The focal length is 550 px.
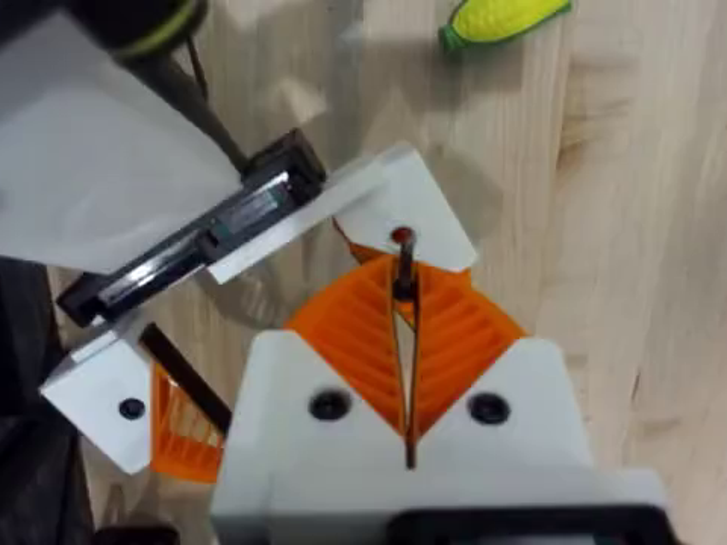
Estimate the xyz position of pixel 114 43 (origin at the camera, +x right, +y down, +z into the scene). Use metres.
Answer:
(-0.038, -0.036, 0.087)

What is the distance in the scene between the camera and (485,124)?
36.9 centimetres

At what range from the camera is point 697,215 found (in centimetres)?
39.1

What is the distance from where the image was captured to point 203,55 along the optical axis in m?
0.354

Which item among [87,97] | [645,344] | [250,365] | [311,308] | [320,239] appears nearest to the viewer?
[87,97]

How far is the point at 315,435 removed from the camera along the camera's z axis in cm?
13.3

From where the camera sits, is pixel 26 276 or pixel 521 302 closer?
pixel 521 302

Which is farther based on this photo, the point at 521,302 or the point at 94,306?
the point at 521,302

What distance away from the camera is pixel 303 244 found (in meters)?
0.398

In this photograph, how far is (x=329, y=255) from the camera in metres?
0.401

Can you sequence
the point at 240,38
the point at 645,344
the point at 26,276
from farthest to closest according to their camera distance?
the point at 26,276 → the point at 645,344 → the point at 240,38

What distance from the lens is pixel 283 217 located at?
194 mm

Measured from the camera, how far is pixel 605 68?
356 mm

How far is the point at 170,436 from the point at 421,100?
9.89 inches

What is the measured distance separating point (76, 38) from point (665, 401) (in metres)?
0.481

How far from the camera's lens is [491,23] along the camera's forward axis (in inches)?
12.67

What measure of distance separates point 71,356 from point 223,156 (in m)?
0.105

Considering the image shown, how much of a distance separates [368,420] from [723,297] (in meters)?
0.390

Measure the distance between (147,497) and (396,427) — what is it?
0.413m

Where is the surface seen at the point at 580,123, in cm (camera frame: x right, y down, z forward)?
(14.8, -10.2, 36.8)

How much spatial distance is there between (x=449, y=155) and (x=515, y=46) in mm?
81

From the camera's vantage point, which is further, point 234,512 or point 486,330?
point 486,330

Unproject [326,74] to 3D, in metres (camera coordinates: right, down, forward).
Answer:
(-0.024, -0.128, 0.358)
